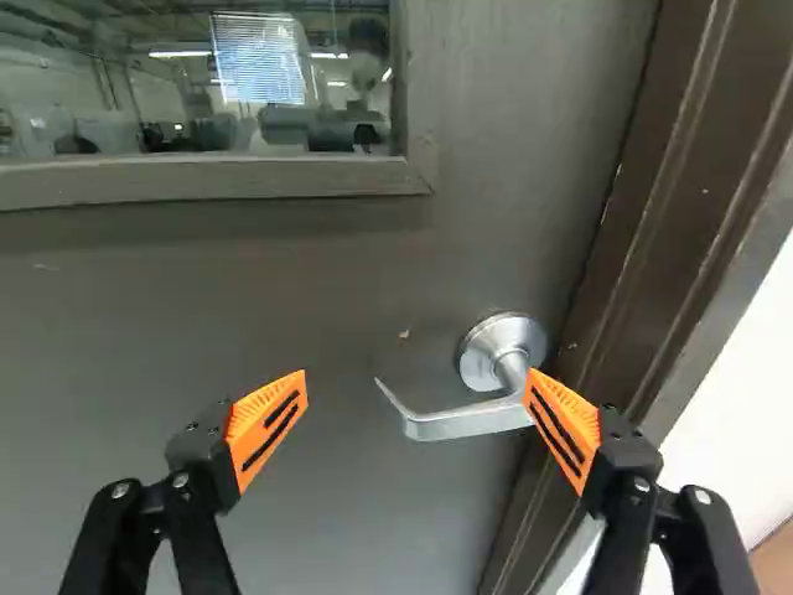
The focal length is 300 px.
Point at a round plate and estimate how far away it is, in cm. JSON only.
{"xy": [502, 334], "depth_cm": 25.8}
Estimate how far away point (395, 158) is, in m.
0.182
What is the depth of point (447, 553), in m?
0.464
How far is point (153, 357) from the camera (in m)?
0.213
